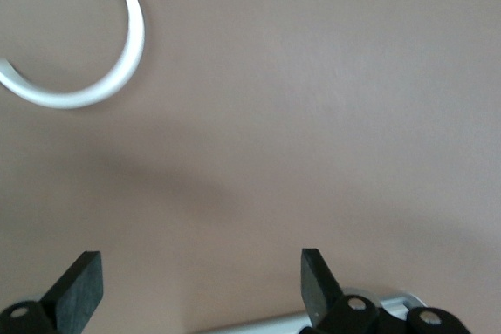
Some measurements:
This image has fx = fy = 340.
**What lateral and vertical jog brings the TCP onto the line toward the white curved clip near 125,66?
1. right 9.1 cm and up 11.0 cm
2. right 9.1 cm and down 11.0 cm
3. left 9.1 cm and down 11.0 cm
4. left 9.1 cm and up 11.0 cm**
4

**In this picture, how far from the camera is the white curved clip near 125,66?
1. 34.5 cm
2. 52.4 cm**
1

